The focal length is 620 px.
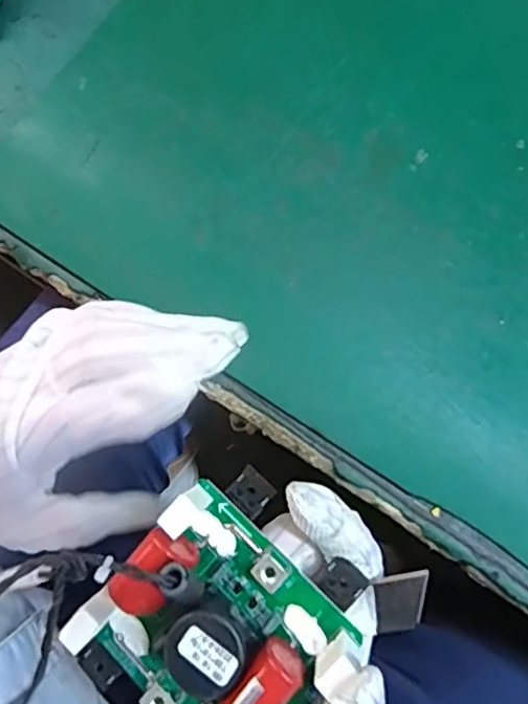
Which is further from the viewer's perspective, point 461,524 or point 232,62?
point 232,62

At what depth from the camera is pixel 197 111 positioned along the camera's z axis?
0.380m

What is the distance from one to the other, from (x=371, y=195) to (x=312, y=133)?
0.056m

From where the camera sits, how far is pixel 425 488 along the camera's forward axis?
13.50 inches

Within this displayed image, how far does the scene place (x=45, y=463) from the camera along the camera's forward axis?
24.8cm

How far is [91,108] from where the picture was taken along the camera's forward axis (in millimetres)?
378

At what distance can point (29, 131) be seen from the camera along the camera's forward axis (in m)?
0.377

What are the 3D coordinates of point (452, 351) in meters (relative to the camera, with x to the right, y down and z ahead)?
(0.107, -0.001, 0.355)

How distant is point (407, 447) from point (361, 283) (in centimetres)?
9.5

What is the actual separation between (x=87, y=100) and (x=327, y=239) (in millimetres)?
179

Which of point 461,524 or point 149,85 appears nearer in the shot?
point 461,524

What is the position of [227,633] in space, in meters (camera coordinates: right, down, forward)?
(-0.012, 0.095, 0.227)

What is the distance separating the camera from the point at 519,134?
0.378 m

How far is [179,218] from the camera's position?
0.366 metres

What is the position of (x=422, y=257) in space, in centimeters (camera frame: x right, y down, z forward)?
(9.4, -5.7, 36.3)

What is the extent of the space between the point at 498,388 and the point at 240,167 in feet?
0.657

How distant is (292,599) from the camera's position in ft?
0.812

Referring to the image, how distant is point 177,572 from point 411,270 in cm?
21.9

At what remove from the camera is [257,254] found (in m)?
0.363

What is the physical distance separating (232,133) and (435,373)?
0.192 meters
